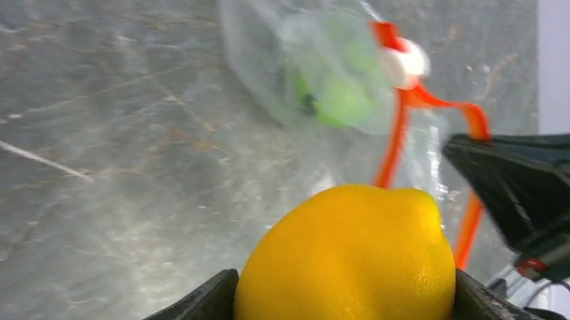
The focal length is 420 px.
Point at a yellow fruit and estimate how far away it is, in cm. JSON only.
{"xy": [346, 289], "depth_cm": 11.1}
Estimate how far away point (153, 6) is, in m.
0.269
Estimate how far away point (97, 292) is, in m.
0.267
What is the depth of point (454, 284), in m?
0.126
